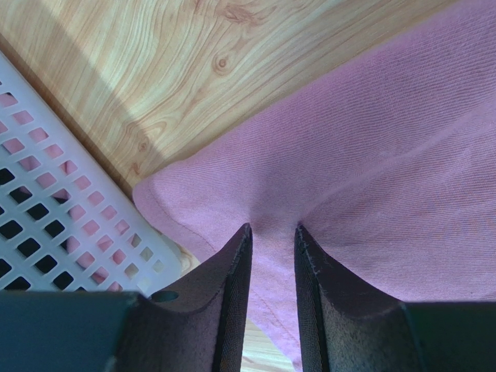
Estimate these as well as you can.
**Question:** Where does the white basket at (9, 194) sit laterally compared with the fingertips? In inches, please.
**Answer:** About 4.6 inches left, I think.

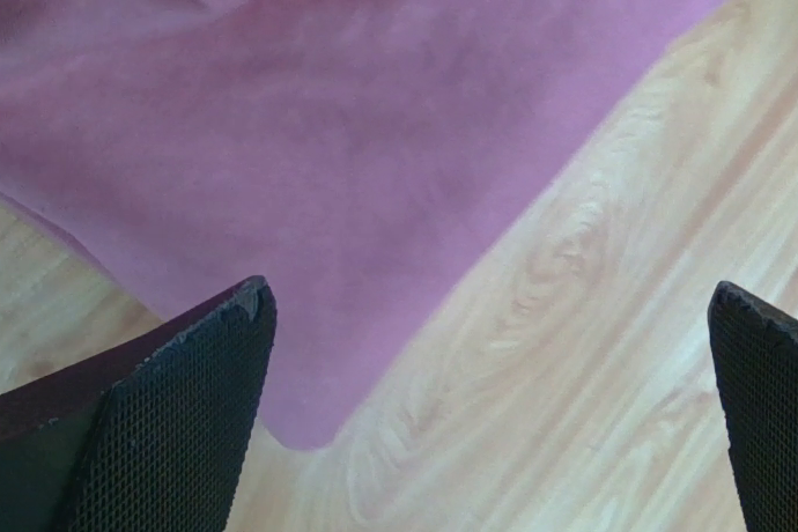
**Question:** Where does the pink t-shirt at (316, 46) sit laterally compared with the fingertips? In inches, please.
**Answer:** About 2.0 inches left, I think.

